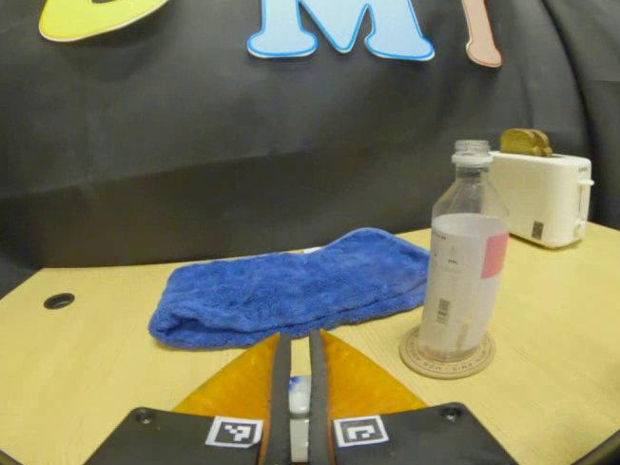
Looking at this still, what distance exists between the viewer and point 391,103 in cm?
51.4

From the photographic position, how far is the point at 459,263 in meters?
0.196

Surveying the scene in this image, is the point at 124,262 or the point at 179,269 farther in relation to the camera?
the point at 124,262

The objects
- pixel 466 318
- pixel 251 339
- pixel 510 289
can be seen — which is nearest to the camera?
pixel 466 318

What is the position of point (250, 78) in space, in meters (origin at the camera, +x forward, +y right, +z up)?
(0.445, -0.100, 0.294)

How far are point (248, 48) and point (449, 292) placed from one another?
507 millimetres

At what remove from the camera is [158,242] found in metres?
0.494

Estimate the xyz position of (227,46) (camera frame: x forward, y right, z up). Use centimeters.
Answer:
(41.7, -14.0, 36.1)

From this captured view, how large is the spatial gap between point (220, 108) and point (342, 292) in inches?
14.84

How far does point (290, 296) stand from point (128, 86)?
0.463 meters

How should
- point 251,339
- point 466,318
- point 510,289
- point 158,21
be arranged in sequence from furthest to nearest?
point 158,21
point 510,289
point 251,339
point 466,318

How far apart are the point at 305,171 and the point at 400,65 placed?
315 millimetres

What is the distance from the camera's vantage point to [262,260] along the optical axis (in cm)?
41.3

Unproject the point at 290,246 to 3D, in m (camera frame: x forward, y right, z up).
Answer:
(0.555, -0.035, -0.030)

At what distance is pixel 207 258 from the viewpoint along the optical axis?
20.70 inches

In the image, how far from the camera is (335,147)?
0.516m

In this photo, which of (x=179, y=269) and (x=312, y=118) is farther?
(x=312, y=118)

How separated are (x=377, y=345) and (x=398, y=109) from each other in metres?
0.472

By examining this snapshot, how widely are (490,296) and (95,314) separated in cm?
46.0

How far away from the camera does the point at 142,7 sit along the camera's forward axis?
32.7cm

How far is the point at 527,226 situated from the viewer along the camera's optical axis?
0.440 metres

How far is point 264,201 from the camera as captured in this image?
51.7cm

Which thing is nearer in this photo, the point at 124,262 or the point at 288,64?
the point at 288,64
